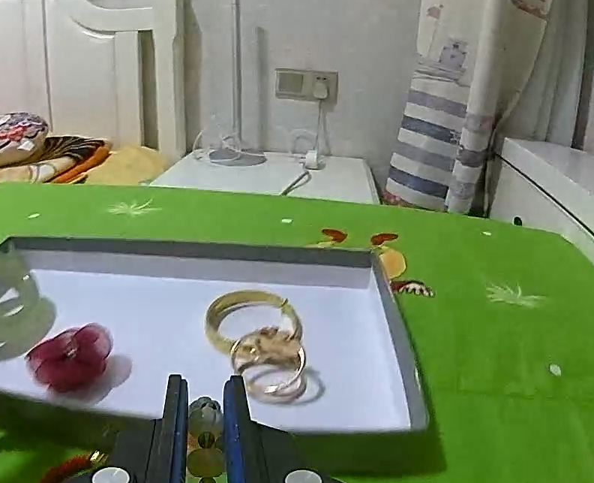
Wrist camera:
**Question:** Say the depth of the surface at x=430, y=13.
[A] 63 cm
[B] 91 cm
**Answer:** B

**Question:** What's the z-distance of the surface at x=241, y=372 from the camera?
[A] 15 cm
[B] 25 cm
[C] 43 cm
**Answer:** B

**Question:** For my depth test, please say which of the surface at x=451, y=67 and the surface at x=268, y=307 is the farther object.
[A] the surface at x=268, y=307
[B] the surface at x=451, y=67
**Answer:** B

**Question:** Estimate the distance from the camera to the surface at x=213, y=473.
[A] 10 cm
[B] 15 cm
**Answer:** A

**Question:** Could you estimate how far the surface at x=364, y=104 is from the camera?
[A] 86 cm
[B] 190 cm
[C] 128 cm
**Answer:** C

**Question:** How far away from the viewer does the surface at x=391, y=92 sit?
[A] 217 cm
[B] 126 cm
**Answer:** B

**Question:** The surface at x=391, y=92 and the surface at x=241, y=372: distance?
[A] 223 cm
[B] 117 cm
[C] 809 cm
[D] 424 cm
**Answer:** B

